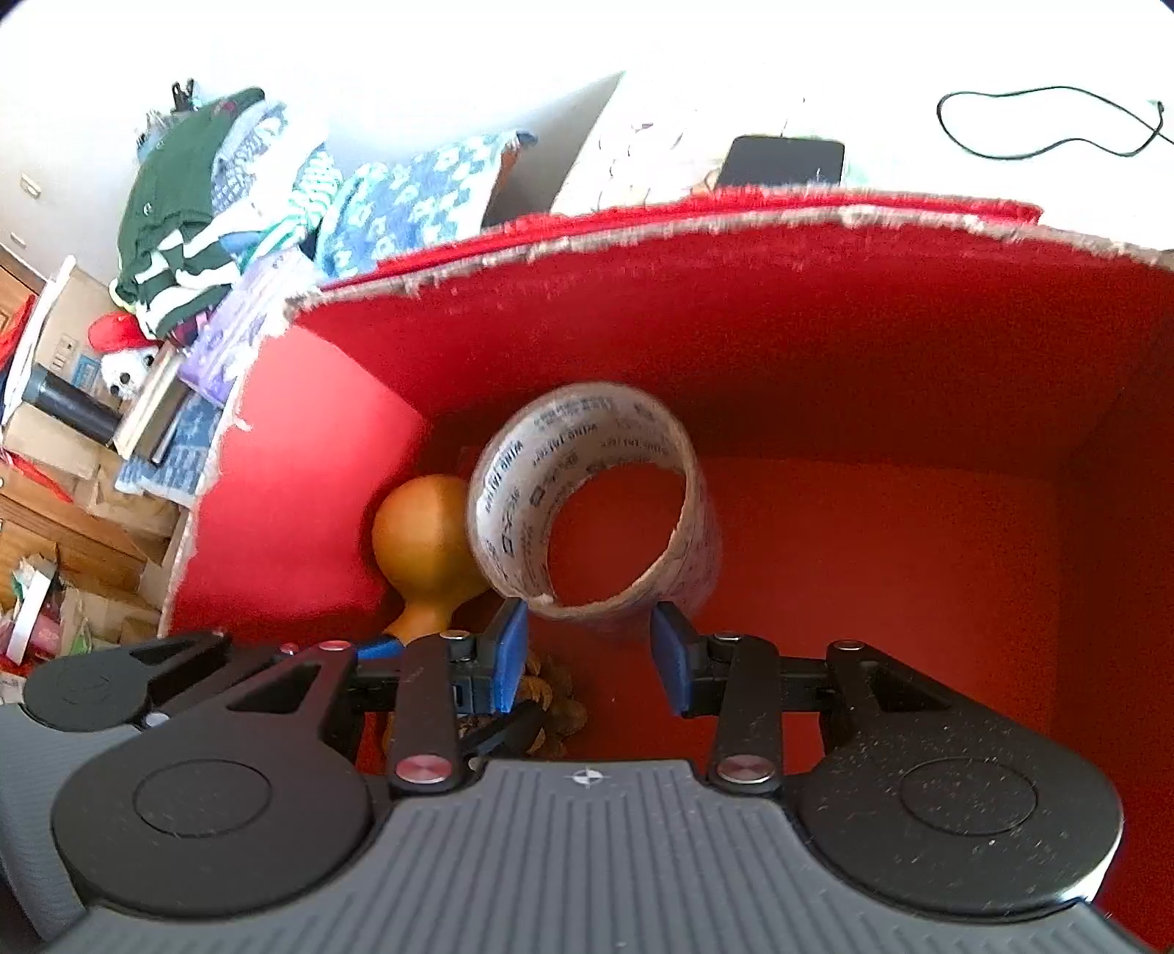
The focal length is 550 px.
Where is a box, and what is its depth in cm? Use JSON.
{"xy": [923, 398], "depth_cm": 14.7}
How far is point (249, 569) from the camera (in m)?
0.165
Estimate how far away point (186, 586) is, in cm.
14.0
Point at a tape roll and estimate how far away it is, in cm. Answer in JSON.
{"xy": [580, 432], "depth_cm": 21.2}
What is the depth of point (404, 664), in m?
0.083
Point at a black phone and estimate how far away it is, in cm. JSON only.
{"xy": [756, 160], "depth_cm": 27.5}
